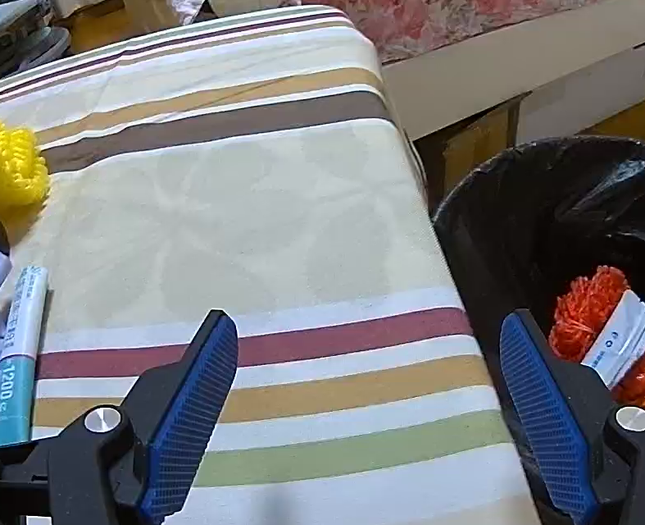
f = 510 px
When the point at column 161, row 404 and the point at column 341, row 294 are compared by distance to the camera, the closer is the point at column 161, row 404.
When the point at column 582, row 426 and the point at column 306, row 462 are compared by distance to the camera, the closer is the point at column 582, row 426.
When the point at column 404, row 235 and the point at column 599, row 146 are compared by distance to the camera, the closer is the point at column 404, row 235.
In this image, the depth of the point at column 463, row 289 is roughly 11.9 inches.
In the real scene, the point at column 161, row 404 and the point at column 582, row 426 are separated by 2.9 inches, point to point.
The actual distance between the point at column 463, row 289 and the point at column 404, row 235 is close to 4.8 inches.
